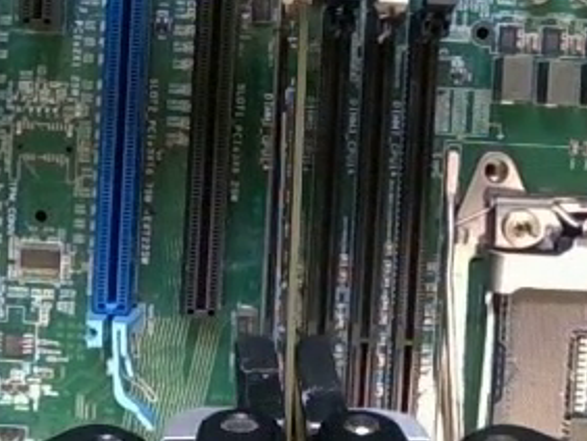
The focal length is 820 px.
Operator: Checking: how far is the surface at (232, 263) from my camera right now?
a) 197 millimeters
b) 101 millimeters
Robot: a)
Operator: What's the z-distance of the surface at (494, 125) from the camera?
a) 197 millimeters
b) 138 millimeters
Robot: a)
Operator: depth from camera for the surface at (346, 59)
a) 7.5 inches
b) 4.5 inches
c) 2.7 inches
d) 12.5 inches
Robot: a)
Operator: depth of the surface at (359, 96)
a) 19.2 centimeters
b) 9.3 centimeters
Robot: a)
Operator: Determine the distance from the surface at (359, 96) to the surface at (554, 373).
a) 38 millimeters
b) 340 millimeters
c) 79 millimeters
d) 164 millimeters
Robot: c)
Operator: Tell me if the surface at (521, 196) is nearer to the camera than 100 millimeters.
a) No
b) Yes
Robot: a)
